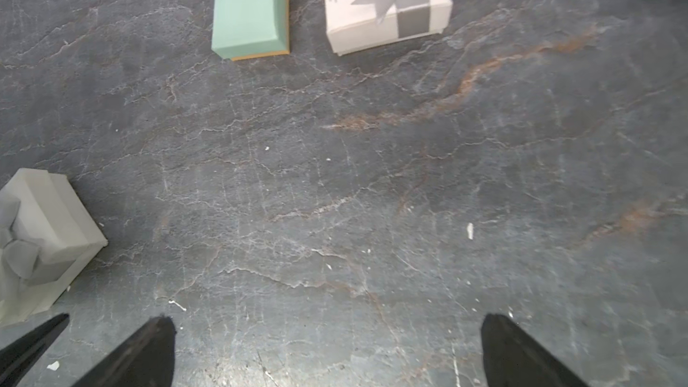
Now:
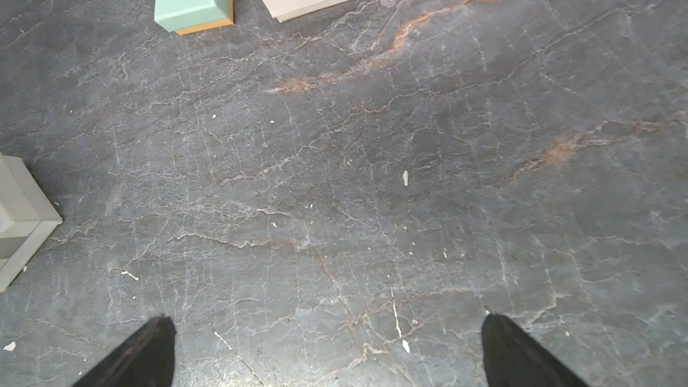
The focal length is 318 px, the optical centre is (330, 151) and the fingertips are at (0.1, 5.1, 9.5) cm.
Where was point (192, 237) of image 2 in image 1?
[242, 272]
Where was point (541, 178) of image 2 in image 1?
[617, 244]
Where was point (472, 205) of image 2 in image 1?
[541, 266]
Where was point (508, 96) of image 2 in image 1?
[583, 154]
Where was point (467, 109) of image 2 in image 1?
[538, 164]
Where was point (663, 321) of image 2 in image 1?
out of view
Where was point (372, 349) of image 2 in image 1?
out of view
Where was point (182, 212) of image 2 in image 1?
[232, 245]
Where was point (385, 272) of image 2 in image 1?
[446, 326]
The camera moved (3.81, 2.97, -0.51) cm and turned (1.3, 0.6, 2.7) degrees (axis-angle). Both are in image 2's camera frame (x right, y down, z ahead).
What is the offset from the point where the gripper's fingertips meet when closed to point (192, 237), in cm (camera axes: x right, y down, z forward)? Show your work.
In image 1: (242, 272)
Lens distortion: small
Corrected for the turn = (242, 272) rotated by (-1.3, -0.6, -2.7) degrees = (244, 285)
Parallax in x = 244 - 192 = 52 px
Pixels from centre = 244 - 330 = -86 px
Depth = (focal length * move right - pixels from centre * move ahead) / parallax = (318 * 3.81 - (-86) * (-0.51)) / 52 = (1211.58 - 43.86) / 52 = 1167.72 / 52 = 22.5 cm
Right of the camera ≈ -9.8 cm
Down from the camera ≈ 5.7 cm
Offset = (right, down, depth) - fingertips = (-9.8, 5.7, 22.5) - (0.1, 5.1, 9.5) = (-9.9, 0.6, 13.0) cm
Would the fingertips close on that exact spot? no
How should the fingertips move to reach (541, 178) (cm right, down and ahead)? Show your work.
In image 1: (617, 244)
Lens distortion: small
Corrected for the turn = (617, 244) rotated by (-1.3, -0.6, -2.7) degrees = (617, 237)
Parallax in x = 617 - 541 = 76 px
Pixels from centre = 617 - 330 = 287 px
Depth = (focal length * move right - pixels from centre * move ahead) / parallax = (318 * 3.81 - 287 * (-0.51)) / 76 = (1211.58 - (-146.37)) / 76 = 1357.95 / 76 = 17.9 cm
Right of the camera = (x - centre x) * depth / focal length = (541 - 330) * 17.9 / 318 = 11.9 cm
Down from the camera = (y - centre y) * depth / focal length = (178 - 151) * 17.9 / 318 = 1.5 cm
Offset = (right, down, depth) - fingertips = (11.9, 1.5, 17.9) - (0.1, 5.1, 9.5) = (11.8, -3.6, 8.4) cm
Would the fingertips close on that exact spot? no
